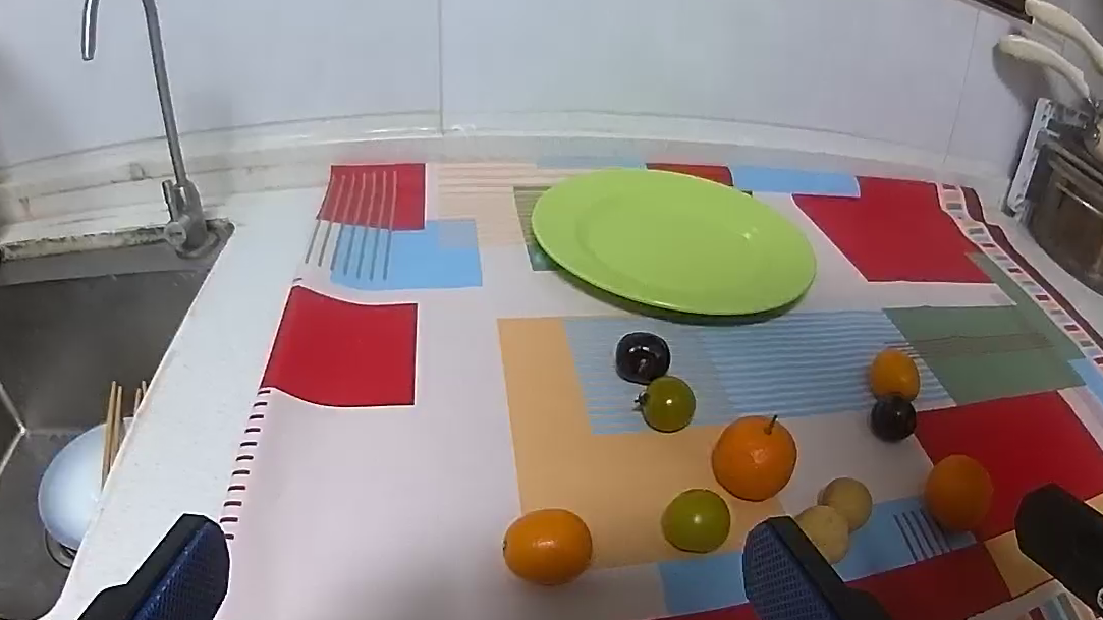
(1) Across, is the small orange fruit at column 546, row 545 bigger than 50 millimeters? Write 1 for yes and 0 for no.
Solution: 0
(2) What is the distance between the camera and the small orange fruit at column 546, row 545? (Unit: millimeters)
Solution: about 233 millimeters
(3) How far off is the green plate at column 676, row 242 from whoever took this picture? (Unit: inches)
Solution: about 18.1 inches
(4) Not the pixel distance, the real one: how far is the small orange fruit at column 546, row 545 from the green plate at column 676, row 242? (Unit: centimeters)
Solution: about 30.2 centimeters
